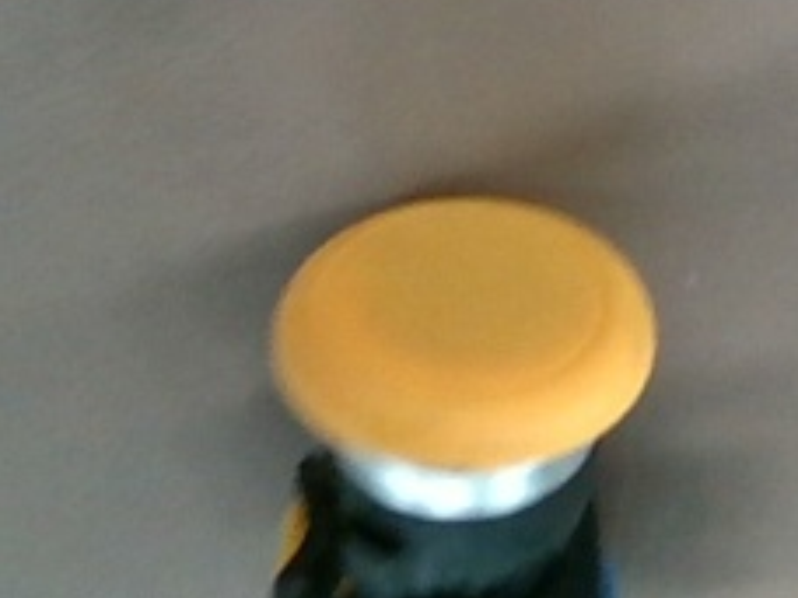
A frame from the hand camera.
To grasp the yellow-capped button at [470, 333], the gripper must open about 3.9 cm.
